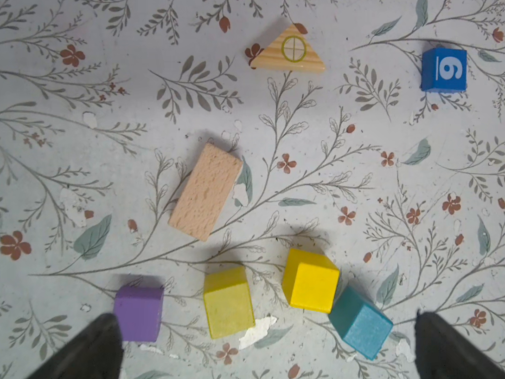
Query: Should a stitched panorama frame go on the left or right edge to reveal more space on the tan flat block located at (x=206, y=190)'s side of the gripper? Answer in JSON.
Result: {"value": "left"}
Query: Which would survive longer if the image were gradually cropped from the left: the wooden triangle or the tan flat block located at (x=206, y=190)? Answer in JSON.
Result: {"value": "the wooden triangle"}
